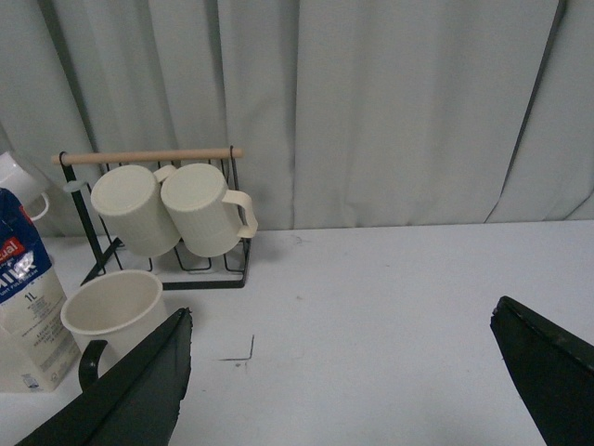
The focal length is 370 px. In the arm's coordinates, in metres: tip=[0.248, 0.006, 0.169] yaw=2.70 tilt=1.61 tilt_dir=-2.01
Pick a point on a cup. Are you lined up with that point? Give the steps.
Cup: pixel (114, 311)
Spot straight below the gripper: below the image
Offset right in the image ≈ -0.221 m
Offset up in the image ≈ 0.243 m
Image right, in the arm's axes = (cos(yaw), sin(yaw)) = (cos(2.70), sin(2.70)) = (-0.904, 0.427)
Image up, in the arm's axes = (-sin(yaw), cos(yaw)) = (-0.427, -0.904)
Move = offset right * image right + offset up * image up = -0.221 * (-0.904, 0.427) + 0.243 * (-0.427, -0.904) = (0.096, -0.314) m
New position = tip + move = (0.248, 0.006) + (0.096, -0.314) = (0.344, -0.308) m
Length of the move = sqrt(0.096^2 + (-0.314)^2) = 0.328 m
Lined up (within 0.02 m)? 0.328 >= 0.02, so no
